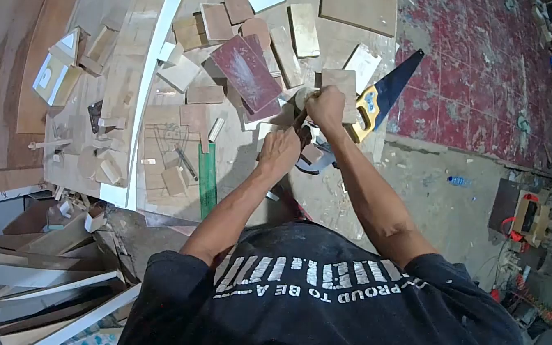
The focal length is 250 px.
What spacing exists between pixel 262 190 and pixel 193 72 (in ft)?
1.254

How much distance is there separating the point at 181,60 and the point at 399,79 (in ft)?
2.138

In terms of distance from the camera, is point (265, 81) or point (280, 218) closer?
point (265, 81)

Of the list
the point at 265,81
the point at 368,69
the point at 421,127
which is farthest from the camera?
the point at 421,127

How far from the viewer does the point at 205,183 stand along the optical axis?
2.206ft

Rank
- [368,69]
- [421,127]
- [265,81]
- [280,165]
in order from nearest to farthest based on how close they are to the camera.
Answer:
[280,165] < [265,81] < [368,69] < [421,127]

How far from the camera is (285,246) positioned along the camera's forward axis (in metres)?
0.382

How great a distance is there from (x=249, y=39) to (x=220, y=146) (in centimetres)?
29.7

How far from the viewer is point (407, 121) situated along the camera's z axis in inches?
51.32

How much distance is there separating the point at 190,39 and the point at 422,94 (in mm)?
1329

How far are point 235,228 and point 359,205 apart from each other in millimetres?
221

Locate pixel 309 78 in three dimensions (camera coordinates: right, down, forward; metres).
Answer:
(0.091, -0.258, 0.656)

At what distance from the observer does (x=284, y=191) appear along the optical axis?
2.317ft

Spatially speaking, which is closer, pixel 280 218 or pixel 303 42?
pixel 303 42

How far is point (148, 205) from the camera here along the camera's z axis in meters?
0.676

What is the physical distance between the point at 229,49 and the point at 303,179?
1.330 feet

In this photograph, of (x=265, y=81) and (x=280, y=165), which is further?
(x=265, y=81)

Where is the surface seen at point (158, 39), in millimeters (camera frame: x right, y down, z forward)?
(-333, -365, 578)

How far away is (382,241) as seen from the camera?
37.8 cm

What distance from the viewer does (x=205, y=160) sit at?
663 millimetres

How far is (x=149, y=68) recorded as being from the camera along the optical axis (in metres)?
0.590

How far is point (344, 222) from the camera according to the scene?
734 millimetres

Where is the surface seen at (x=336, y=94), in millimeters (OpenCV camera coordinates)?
(122, -158, 486)
